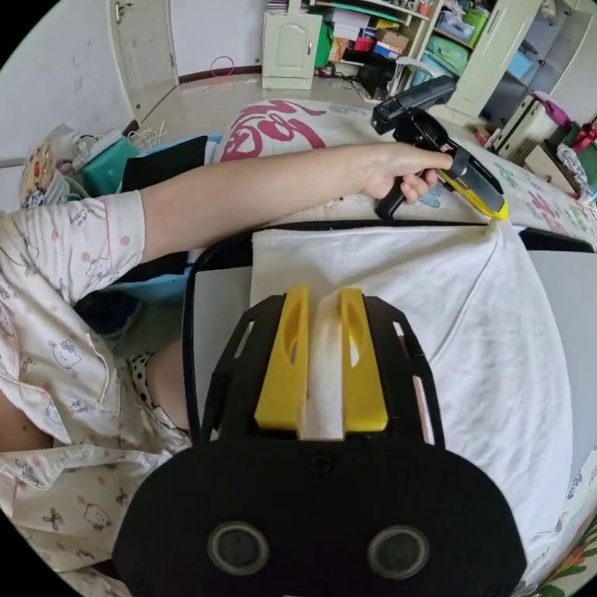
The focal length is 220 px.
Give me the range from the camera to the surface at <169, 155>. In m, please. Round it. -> 0.55 metres.
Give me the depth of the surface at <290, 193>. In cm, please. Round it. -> 25 centimetres.
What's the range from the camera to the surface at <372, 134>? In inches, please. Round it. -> 17 inches.
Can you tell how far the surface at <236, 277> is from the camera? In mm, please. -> 239 millimetres.
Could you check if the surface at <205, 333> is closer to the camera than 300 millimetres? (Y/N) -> Y.
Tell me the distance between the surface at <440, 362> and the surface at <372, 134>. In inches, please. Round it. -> 20 inches.
